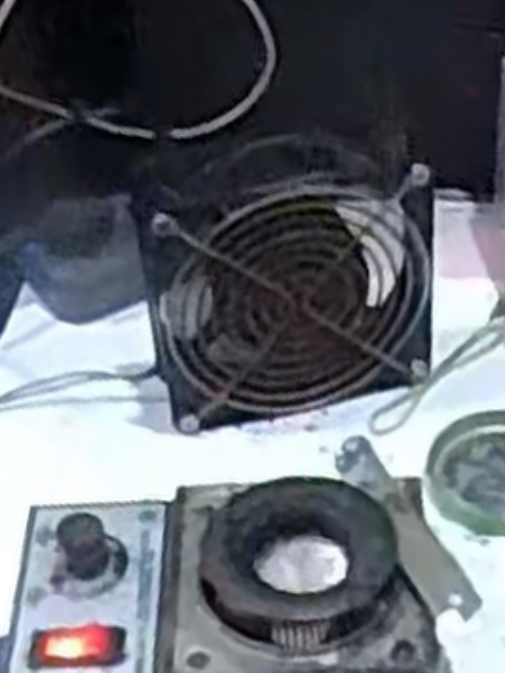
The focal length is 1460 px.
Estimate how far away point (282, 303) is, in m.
0.609
